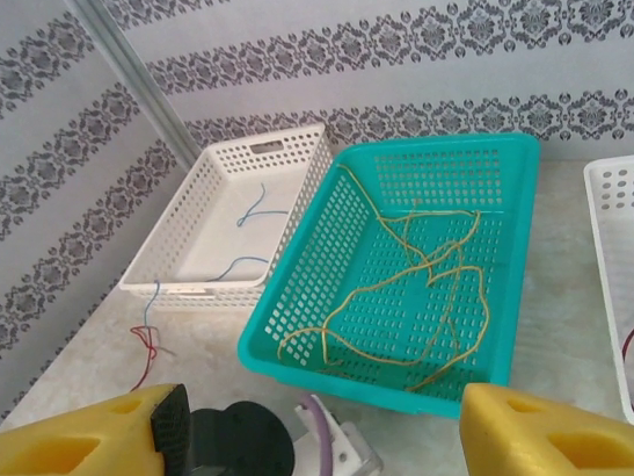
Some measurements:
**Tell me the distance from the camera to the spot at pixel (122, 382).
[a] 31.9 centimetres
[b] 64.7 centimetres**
b

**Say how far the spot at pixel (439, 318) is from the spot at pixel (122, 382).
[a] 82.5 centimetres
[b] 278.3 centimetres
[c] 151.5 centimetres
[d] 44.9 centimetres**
d

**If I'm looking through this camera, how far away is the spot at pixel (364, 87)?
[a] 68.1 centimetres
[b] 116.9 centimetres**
a

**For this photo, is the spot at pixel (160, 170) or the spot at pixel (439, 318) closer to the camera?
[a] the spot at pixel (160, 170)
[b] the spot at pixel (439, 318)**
b

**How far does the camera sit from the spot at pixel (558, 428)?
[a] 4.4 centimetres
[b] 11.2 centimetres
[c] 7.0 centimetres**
c

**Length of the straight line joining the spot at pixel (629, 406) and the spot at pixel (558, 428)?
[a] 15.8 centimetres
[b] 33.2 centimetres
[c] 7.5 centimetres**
b

